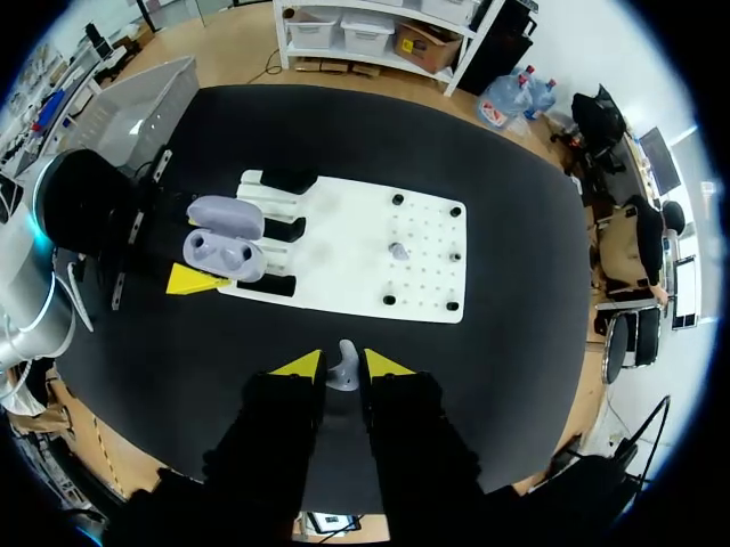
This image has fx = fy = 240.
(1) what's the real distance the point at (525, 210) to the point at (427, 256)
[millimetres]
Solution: 213 millimetres
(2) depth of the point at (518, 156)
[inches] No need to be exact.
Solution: 13 inches
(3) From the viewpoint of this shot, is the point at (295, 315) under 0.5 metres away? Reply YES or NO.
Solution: YES
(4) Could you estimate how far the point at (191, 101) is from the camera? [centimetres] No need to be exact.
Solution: 29 centimetres
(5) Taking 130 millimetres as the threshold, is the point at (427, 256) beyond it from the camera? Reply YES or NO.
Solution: YES
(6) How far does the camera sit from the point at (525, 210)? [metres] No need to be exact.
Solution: 0.31 metres
